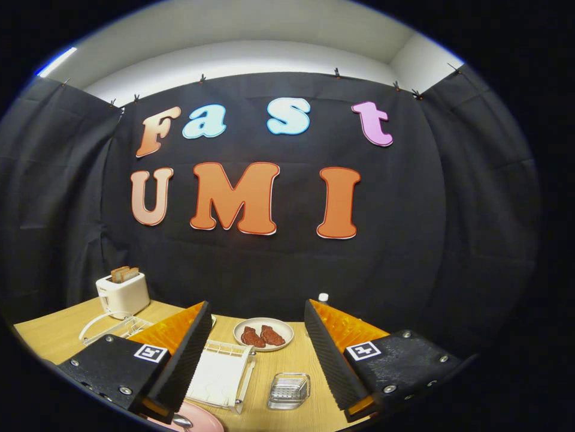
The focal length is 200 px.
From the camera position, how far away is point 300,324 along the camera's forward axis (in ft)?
2.083

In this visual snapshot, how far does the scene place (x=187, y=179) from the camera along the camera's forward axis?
2.389 feet

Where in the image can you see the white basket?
[221,375]

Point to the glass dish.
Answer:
(288,390)

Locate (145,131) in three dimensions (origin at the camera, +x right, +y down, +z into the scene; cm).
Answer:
(-72.5, -53.7, 74.8)

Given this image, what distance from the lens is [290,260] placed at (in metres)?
0.713

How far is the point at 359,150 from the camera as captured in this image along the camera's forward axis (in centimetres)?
72.1

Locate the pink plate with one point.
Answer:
(203, 418)

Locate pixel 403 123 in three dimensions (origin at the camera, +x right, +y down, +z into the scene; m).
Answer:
(0.588, -0.509, 0.725)

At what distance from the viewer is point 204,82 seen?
75.5 centimetres

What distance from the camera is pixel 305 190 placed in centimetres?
71.5

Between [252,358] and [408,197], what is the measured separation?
857 mm

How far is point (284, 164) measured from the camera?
28.29 inches

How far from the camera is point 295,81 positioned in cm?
74.0

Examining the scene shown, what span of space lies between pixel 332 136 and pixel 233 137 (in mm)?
405

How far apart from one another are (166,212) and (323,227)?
0.652m

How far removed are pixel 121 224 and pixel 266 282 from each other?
0.807m
